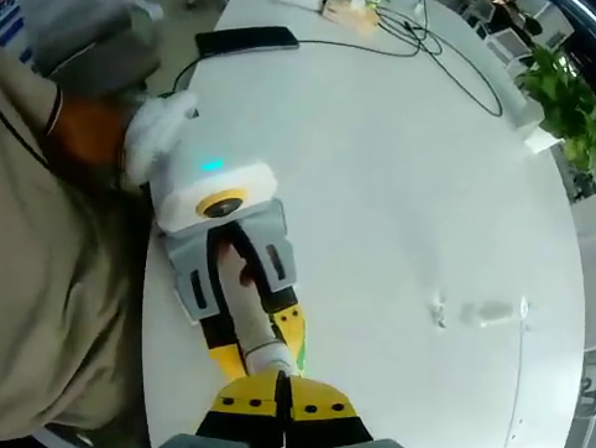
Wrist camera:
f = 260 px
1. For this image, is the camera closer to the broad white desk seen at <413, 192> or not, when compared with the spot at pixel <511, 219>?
Yep
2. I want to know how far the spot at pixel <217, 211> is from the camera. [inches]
5.2 in
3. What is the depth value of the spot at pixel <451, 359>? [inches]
10.3 in
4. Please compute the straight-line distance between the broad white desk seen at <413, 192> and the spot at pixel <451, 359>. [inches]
8.9 in
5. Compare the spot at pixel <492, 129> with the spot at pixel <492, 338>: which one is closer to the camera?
The spot at pixel <492, 338>
